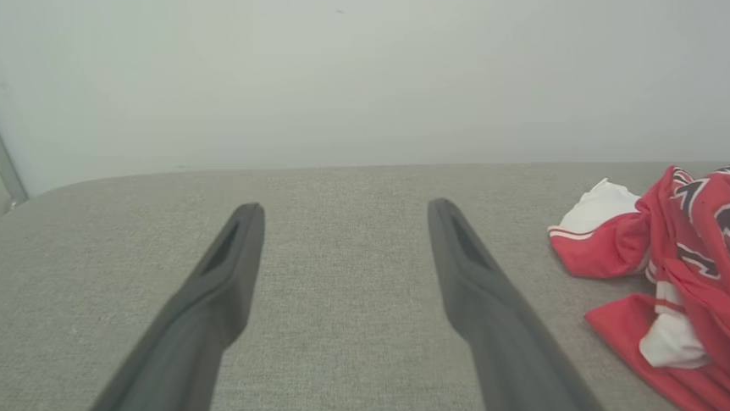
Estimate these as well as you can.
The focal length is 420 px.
The distance from the camera to pixel (589, 28) comes out to 0.58m.
The distance from the camera to pixel (349, 142) comes out to 0.66m.
The distance from the camera to pixel (296, 247) comes out to 0.34m.
The distance from the camera to pixel (24, 314) comes out to 0.29m.
